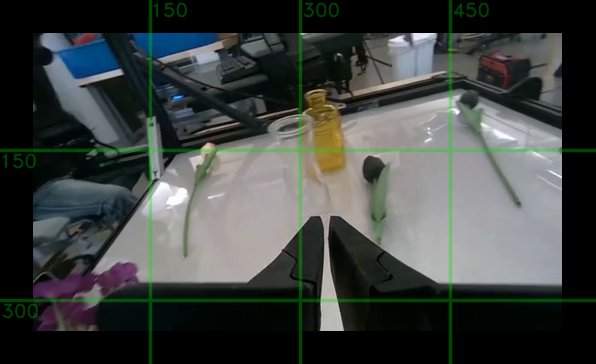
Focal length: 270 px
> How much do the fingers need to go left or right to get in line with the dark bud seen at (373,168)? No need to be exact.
right by 0.09 metres
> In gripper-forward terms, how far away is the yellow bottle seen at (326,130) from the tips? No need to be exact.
0.33 metres
